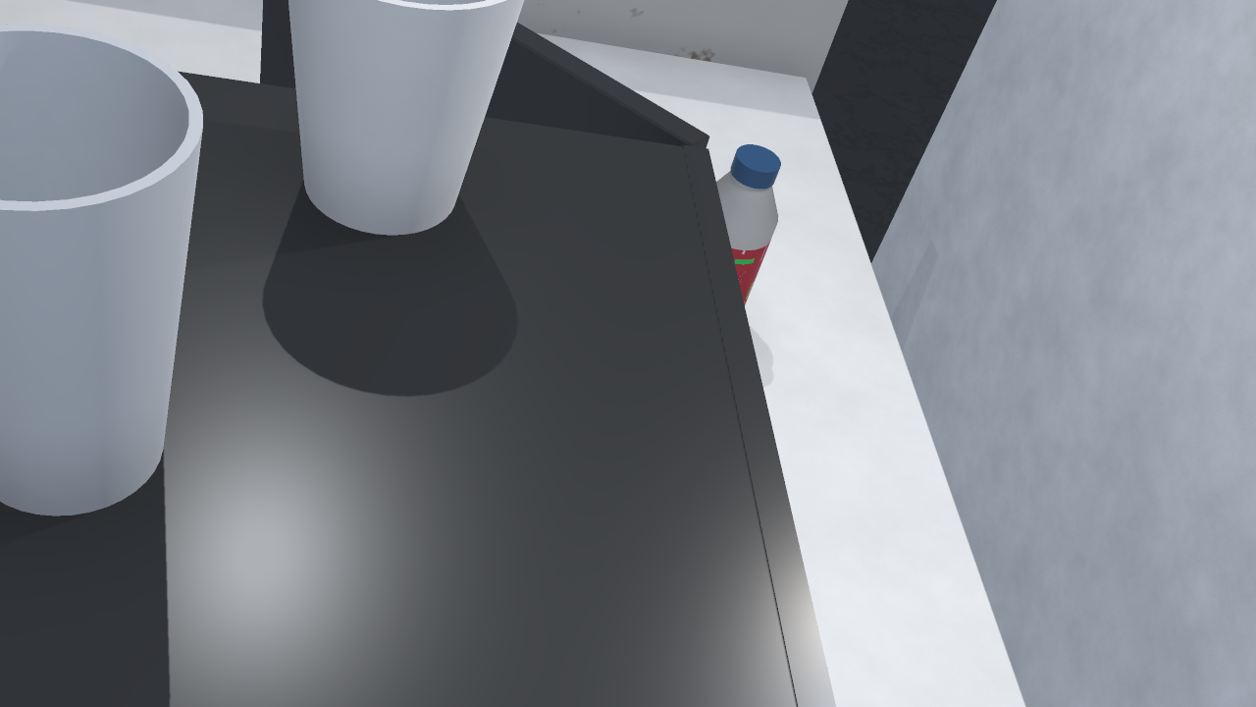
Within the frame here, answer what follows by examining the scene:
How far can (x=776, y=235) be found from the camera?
3.188 feet

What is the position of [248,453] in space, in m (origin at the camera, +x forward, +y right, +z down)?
(0.358, -0.109, 0.029)

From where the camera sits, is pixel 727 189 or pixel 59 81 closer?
pixel 59 81

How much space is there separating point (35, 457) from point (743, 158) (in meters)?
0.55

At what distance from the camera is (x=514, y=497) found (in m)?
0.37

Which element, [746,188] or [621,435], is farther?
[746,188]

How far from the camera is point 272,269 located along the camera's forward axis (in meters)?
0.41

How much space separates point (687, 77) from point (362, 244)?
0.73 metres

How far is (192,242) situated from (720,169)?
25.76 inches

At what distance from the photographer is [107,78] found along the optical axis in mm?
300

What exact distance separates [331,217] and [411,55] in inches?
3.25

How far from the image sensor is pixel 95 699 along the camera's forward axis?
0.967 ft

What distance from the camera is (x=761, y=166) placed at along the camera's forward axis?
0.79m

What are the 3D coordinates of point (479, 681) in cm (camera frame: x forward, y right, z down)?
(32.2, -3.9, 8.5)

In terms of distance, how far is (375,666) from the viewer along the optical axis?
0.32 meters

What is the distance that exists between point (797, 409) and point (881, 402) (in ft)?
0.22

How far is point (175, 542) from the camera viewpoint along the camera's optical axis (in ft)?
1.08

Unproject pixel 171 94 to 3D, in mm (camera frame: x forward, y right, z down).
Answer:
(292, -108, -61)

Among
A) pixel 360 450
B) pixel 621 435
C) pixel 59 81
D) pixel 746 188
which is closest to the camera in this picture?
pixel 59 81

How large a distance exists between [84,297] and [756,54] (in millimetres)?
941

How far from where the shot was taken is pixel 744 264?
0.82 m

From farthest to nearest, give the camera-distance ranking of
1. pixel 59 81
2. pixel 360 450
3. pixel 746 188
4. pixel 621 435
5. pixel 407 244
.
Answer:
pixel 746 188 > pixel 407 244 > pixel 621 435 > pixel 360 450 > pixel 59 81

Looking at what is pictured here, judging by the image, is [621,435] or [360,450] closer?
[360,450]
